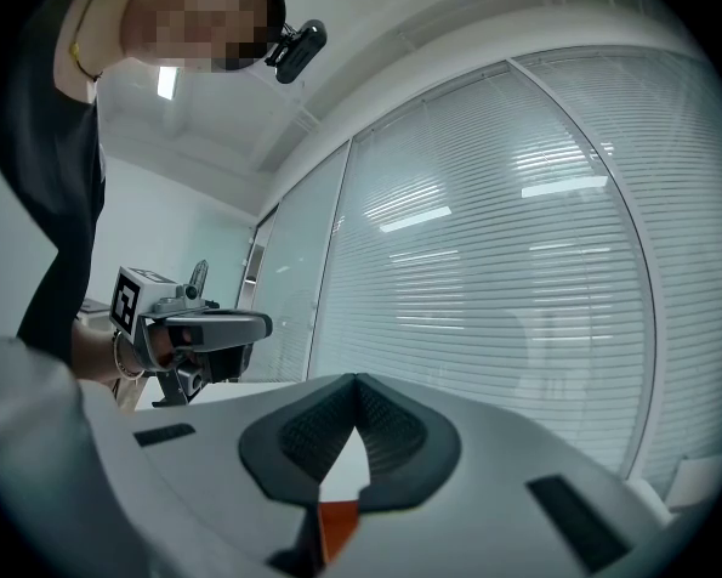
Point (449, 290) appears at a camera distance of 0.485 m.
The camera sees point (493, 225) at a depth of 0.428 m.
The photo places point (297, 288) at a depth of 0.980 m.
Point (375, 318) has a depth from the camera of 0.629 m.
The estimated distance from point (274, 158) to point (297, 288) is 2.506 m.
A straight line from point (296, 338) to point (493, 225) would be 0.930 m long.
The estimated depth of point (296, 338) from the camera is 0.880 m.
